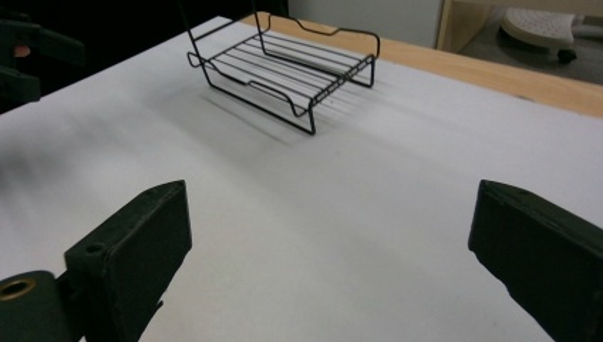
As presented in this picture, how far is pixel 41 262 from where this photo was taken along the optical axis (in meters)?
0.258

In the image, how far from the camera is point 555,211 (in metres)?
0.074

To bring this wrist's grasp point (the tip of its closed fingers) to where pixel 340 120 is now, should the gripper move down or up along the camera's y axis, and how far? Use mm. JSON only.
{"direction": "up", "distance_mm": 62}

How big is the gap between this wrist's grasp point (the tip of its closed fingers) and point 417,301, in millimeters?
132

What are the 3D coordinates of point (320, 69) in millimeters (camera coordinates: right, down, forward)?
(27, -139, 422)

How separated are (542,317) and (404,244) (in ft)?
0.511

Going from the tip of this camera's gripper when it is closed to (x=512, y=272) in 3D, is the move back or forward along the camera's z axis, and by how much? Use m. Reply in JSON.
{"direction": "back", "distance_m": 0.032}

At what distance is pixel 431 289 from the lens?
0.201 meters

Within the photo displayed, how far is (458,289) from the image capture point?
0.654 ft

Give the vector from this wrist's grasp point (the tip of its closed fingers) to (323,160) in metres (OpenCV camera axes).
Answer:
(0.013, -0.017, 0.187)

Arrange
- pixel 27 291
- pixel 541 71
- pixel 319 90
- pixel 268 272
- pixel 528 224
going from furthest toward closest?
1. pixel 541 71
2. pixel 319 90
3. pixel 268 272
4. pixel 528 224
5. pixel 27 291

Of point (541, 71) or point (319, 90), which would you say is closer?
point (319, 90)

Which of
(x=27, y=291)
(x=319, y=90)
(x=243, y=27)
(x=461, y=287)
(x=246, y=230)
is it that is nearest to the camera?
(x=27, y=291)

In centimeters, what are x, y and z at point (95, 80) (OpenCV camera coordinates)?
(-33.1, -14.6, 49.6)

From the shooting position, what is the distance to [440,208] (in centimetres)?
24.3

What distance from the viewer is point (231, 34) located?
1.811ft

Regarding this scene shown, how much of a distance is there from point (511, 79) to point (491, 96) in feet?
0.198

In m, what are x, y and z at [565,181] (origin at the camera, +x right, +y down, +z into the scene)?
(0.211, 0.009, 0.245)

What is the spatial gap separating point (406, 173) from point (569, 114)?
0.592 ft

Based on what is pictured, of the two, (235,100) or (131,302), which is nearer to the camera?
(131,302)

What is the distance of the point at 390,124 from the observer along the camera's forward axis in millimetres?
323

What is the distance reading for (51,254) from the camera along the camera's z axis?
263 millimetres

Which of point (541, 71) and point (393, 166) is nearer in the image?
point (393, 166)

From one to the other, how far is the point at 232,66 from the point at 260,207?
28.0 cm

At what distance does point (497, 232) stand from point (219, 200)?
23.4cm

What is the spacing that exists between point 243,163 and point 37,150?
0.903ft

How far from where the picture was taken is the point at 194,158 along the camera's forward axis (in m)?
0.326
